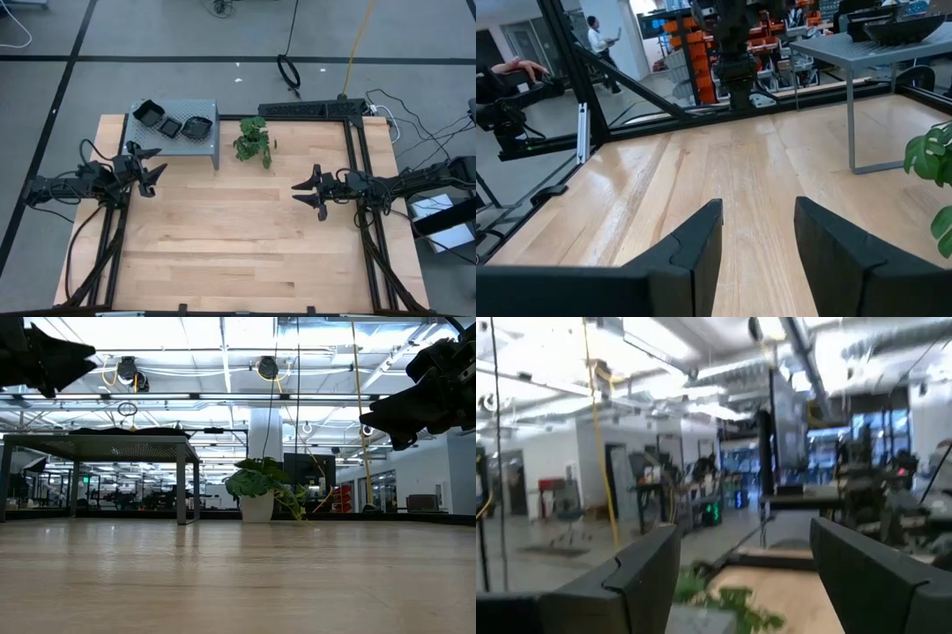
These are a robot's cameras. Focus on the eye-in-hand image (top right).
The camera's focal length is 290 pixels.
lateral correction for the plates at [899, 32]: right
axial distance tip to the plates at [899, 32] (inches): 11.0
